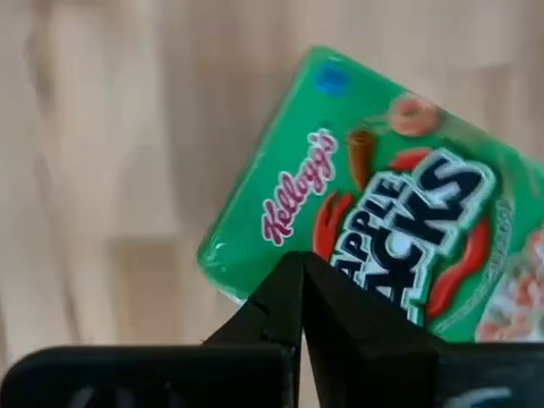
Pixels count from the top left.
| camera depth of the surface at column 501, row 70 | 5 inches. |
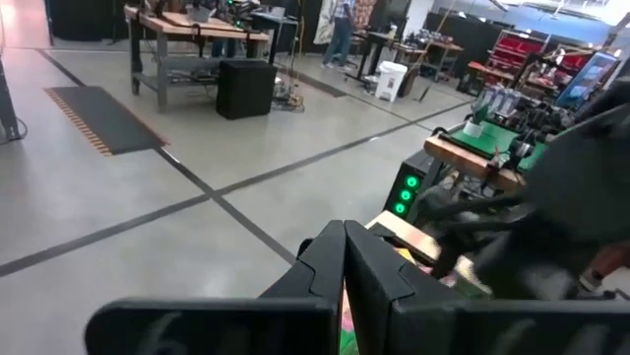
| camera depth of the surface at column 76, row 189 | 78 inches. |
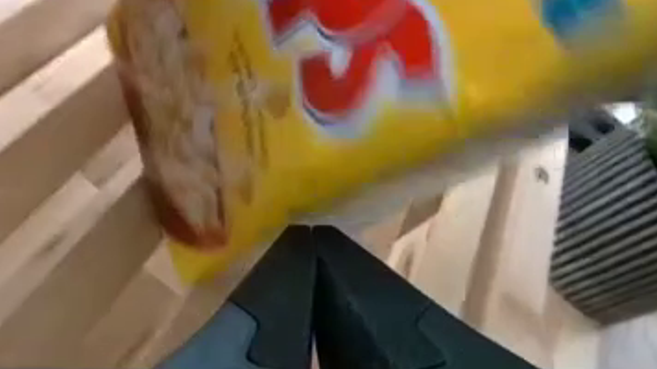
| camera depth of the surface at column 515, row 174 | 9 inches. |
